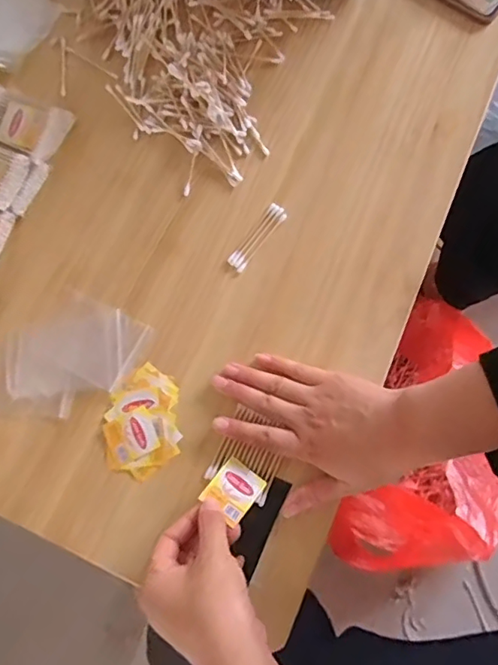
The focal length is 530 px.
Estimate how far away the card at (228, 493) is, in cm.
43.8
